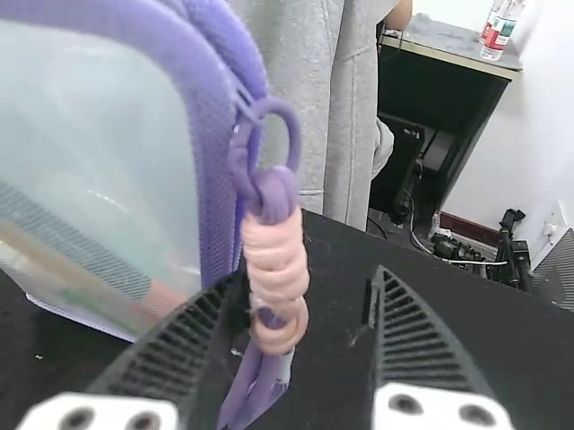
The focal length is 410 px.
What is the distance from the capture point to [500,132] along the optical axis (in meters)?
1.522

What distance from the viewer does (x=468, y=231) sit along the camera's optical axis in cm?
174.6

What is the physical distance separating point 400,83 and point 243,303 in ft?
4.824

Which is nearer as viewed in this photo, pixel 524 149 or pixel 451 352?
pixel 451 352

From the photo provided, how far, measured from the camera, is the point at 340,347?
0.259 m

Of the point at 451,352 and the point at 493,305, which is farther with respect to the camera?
the point at 493,305

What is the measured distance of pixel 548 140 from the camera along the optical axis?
143.1 cm

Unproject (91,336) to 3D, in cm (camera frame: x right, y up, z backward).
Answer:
(-11.1, -7.3, -23.9)

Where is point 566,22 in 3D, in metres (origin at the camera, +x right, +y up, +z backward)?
(0.910, 0.603, -1.288)

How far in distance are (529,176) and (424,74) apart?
22.36 inches

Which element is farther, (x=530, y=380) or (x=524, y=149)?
(x=524, y=149)

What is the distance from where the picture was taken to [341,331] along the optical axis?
0.267m

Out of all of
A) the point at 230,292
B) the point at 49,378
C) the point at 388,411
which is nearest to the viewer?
the point at 388,411

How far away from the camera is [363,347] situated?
26.1cm

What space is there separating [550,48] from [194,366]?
1.650 meters

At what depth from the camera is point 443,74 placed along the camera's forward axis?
54.58 inches

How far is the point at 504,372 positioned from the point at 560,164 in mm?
1449

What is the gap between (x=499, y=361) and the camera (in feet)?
0.887

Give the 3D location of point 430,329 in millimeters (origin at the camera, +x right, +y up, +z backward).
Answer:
(36, -28, -98)

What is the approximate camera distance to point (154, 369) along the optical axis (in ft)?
0.290

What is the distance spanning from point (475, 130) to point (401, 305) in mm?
1542

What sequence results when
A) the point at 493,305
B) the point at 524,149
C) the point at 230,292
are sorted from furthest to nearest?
the point at 524,149 → the point at 493,305 → the point at 230,292
